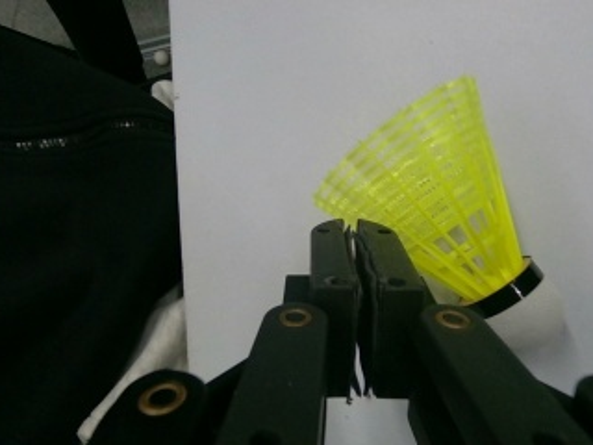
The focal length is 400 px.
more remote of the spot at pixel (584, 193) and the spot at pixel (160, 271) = the spot at pixel (160, 271)
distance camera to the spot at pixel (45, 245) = 22.5 cm
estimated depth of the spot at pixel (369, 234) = 9.4 cm
